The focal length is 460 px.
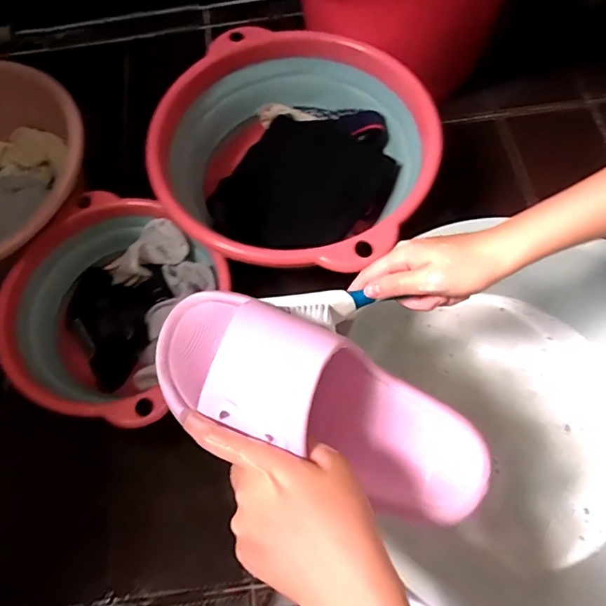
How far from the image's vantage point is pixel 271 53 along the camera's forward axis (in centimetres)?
64.5

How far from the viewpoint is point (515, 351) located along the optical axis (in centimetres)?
56.6

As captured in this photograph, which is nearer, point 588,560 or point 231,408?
point 231,408

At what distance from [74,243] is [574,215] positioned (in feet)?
1.808

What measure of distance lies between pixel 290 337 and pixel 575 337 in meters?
0.436

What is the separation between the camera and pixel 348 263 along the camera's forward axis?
50.0cm

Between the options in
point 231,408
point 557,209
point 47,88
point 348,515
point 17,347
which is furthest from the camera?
point 47,88

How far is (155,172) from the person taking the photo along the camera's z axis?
55.9 centimetres

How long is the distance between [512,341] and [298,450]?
39.4 cm

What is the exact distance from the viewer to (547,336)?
0.570 meters

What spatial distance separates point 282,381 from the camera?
0.291 m

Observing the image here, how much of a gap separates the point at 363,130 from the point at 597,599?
0.606 m

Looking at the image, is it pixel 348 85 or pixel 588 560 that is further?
pixel 348 85

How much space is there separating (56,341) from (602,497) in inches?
26.14

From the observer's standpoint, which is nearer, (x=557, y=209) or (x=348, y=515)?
(x=348, y=515)

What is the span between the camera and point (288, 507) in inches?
10.04

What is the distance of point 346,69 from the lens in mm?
656

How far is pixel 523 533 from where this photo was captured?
1.635ft

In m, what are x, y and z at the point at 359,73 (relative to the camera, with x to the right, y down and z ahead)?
(0.080, -0.326, 0.653)

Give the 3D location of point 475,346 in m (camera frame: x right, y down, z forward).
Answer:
(0.212, 0.054, 0.566)

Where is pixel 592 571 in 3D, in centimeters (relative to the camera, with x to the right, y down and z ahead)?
(29.7, 27.6, 47.1)

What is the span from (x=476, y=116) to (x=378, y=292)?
0.548 meters

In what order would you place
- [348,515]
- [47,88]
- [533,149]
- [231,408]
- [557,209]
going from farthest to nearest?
1. [533,149]
2. [47,88]
3. [557,209]
4. [231,408]
5. [348,515]
